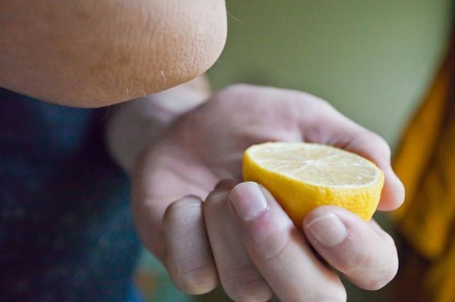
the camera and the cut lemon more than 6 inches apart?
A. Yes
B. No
A
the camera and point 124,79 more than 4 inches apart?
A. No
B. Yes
B
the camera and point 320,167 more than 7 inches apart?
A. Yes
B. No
A
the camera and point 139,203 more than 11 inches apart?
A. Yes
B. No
A
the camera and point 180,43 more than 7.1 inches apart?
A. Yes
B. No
A
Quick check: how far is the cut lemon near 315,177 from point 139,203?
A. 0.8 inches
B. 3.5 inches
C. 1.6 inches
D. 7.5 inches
B
